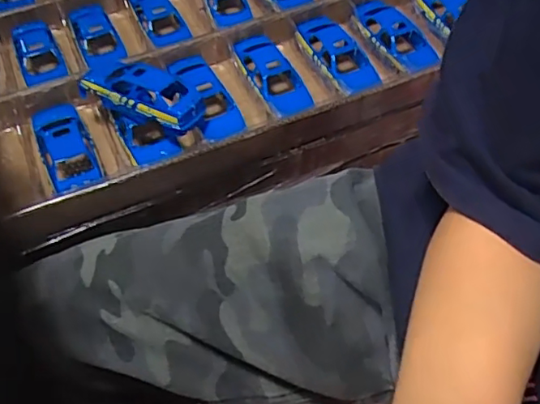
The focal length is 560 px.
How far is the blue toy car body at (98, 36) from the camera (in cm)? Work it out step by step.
Endpoints: (84, 7), (108, 62)
Actual size ~ 7.3 cm
Size in pixels = sqrt((108 - 84)**2 + (62 - 7)**2) = 60 px
Depth = focal length * actual size / size in pixels = 560 * 7.3 / 60 = 68.1 cm
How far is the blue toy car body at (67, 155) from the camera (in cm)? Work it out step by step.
Endpoints: (53, 106), (81, 189)
Actual size ~ 8.7 cm
Size in pixels = sqrt((81 - 53)**2 + (189 - 106)**2) = 88 px
Depth = focal length * actual size / size in pixels = 560 * 8.7 / 88 = 55.4 cm
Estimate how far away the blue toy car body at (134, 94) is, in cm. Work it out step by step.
Endpoints: (82, 76), (203, 116)
Actual size ~ 13.0 cm
Size in pixels = sqrt((203 - 82)**2 + (116 - 76)**2) = 127 px
Depth = focal length * actual size / size in pixels = 560 * 13.0 / 127 = 57.3 cm
